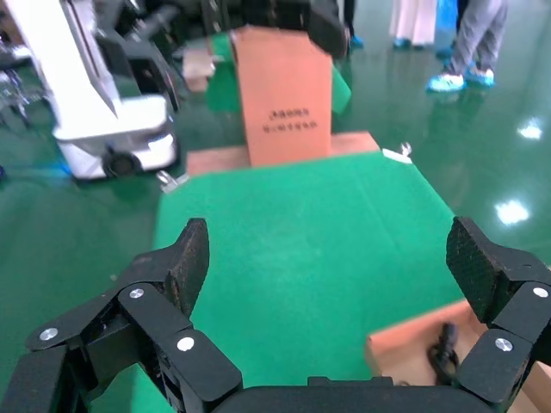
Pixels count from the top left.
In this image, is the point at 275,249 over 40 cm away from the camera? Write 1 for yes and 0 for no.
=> 1
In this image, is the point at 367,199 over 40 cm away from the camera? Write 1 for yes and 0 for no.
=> 1
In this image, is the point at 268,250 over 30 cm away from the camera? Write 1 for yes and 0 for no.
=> 1
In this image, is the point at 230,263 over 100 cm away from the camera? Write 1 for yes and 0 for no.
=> 0
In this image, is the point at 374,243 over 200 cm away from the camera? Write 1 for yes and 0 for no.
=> 0
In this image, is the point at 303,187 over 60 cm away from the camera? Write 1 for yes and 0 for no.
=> 1
